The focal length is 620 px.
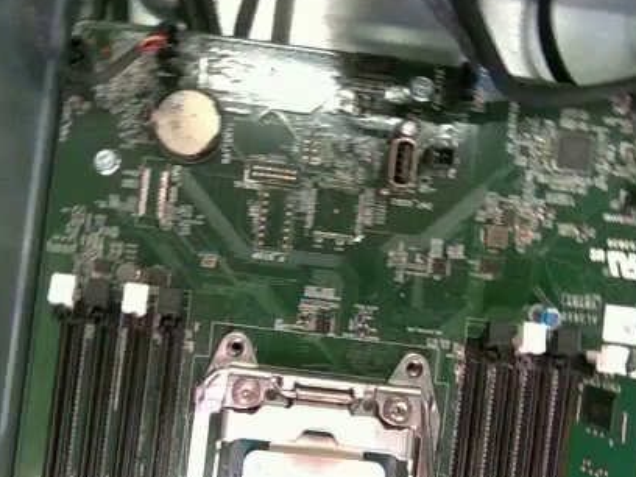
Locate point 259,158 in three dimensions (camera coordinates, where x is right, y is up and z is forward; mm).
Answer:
(-18, 25, 194)

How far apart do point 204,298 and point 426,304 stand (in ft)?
0.227

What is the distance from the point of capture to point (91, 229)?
0.613 ft

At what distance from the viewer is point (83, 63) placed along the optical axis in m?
0.184

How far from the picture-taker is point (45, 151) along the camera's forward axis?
0.605 feet

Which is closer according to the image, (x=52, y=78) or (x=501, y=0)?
(x=52, y=78)

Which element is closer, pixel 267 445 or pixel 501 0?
pixel 267 445

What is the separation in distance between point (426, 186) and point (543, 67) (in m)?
0.063

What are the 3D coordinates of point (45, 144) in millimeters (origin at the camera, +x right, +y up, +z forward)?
(-82, 29, 184)

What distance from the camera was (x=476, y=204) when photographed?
20.0 cm

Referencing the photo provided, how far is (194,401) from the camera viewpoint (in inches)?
7.25

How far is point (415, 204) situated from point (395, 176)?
0.60 inches

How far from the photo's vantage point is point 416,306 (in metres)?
0.195

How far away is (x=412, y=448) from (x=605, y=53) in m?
0.150

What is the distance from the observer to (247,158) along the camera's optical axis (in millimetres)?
193

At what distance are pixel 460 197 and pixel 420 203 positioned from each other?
0.013 metres

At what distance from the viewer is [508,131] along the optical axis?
203 mm

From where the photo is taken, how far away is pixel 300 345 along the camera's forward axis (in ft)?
0.626

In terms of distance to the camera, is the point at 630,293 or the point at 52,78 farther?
the point at 630,293

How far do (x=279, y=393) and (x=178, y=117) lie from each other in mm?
89

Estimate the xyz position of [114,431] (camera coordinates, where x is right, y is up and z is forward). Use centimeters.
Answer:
(-6.1, -5.8, 18.1)
